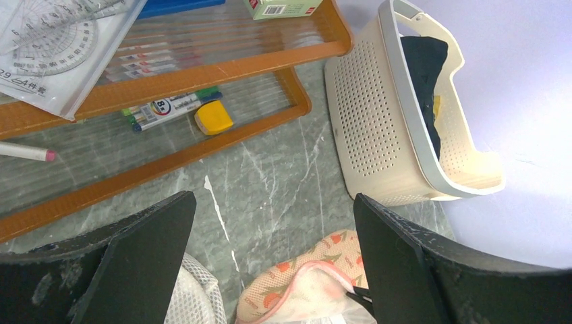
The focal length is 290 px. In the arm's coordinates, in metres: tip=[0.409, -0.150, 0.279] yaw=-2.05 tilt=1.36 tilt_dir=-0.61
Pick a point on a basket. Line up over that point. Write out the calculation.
Basket: pixel (394, 170)
Going straight down, the gripper lands at: (159, 254)
Offset right in the image ~ 0.314 m
Offset up in the image ~ 0.148 m
Image right, in the arm's axes = (cos(yaw), sin(yaw)) = (cos(-2.05), sin(-2.05)) = (-0.461, -0.887)
Image up, in the arm's axes = (-sin(yaw), cos(yaw)) = (0.887, -0.461)
Move = offset right * image right + offset up * image up = 0.314 * (-0.461, -0.887) + 0.148 * (0.887, -0.461) = (-0.013, -0.347) m
Goal = tip + move = (0.409, -0.150) + (-0.013, -0.347) = (0.396, -0.497) m
Length of the move = sqrt((-0.013)**2 + (-0.347)**2) = 0.347 m
Lined up to begin with (within 0.02 m)? 0.347 >= 0.02, so no
